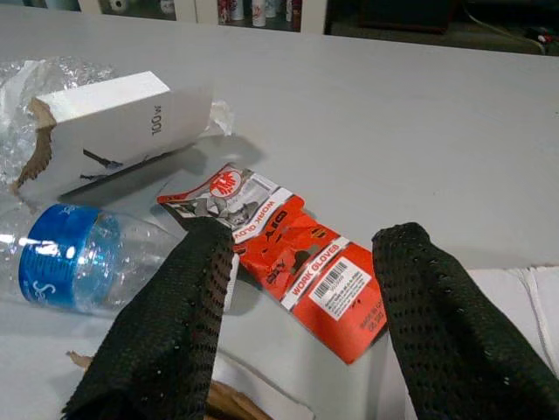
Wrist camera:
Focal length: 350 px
depth from camera for the spot at pixel (306,281)
A: 27.3 centimeters
B: 18.9 centimeters
B
depth of the spot at pixel (261,374)
A: 11.1 centimeters
B: 24.7 centimeters
C: 16.6 centimeters
C
Where along the depth axis is the spot at pixel (127,317), counting from the camera?
A: 13.1 centimeters
B: 6.3 centimeters
B
Please compare the spot at pixel (127,263) and the spot at pixel (519,251) and say which is nearer to the camera.
A: the spot at pixel (519,251)
B: the spot at pixel (127,263)
B
Determine whether the spot at pixel (291,354) is positioned at a distance of less than 10 centimeters from the camera.
A: Yes
B: No
B
How far from the camera would you say the spot at pixel (116,136) is?
A: 7.8 centimeters
B: 4.8 centimeters
C: 12.9 centimeters
D: 21.3 centimeters
D
